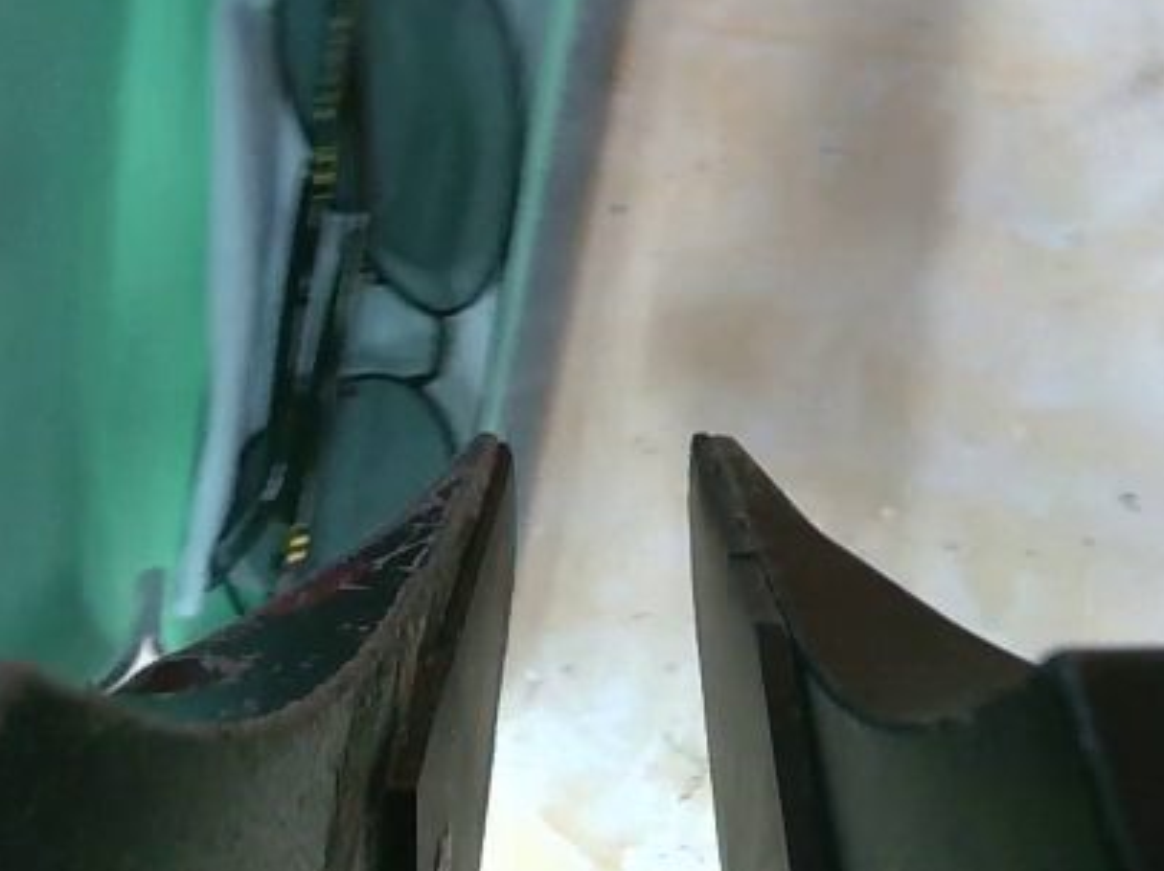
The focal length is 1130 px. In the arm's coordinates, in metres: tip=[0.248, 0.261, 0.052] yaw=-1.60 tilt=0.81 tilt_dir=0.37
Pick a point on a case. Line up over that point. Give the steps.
Case: pixel (50, 162)
Going straight down, the gripper lands at: (700, 393)
Offset right in the image ≈ -0.078 m
Offset up in the image ≈ 0.037 m
Image right, in the arm's axes = (cos(yaw), sin(yaw)) = (cos(-1.60), sin(-1.60)) = (-0.029, -1.000)
Image up, in the arm's axes = (-sin(yaw), cos(yaw)) = (1.000, -0.029)
Move = offset right × image right + offset up × image up = -0.078 × (-0.029, -1.000) + 0.037 × (1.000, -0.029) = (0.039, 0.077) m
New position = tip + move = (0.248, 0.261) + (0.039, 0.077) = (0.287, 0.338) m
Length of the move = √(0.039² + 0.077²) = 0.086 m
Already lined up (within 0.02 m)? 0.086 ≥ 0.02, so no
